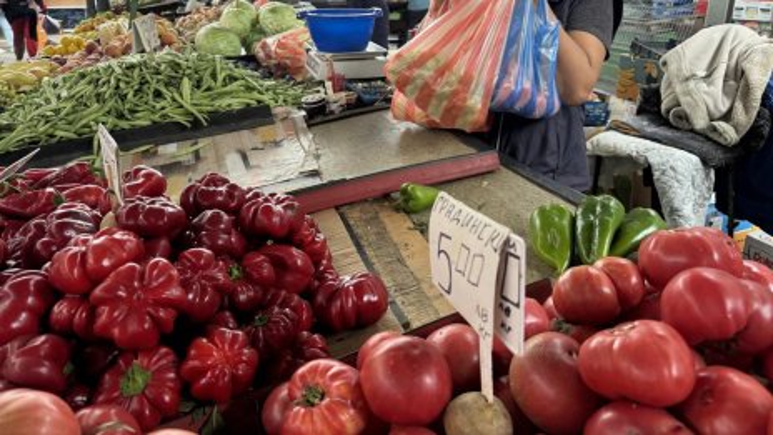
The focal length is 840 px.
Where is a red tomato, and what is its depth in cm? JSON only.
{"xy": [630, 359], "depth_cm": 69.1}
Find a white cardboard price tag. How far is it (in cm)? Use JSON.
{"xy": [468, 269], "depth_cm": 76.2}
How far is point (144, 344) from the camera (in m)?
0.907
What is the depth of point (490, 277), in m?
0.725
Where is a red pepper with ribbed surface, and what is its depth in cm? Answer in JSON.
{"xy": [144, 385], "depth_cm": 88.4}
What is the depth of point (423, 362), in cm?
75.8
